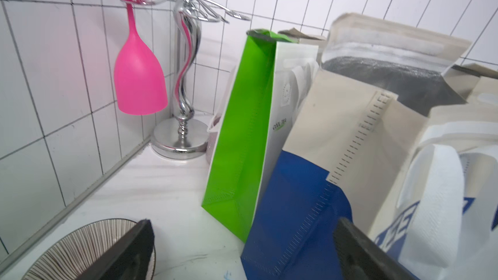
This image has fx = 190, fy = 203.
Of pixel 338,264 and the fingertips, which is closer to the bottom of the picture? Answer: pixel 338,264
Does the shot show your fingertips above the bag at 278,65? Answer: no
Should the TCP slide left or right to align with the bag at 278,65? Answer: right
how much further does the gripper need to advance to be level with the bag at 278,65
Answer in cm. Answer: 13.2 centimeters
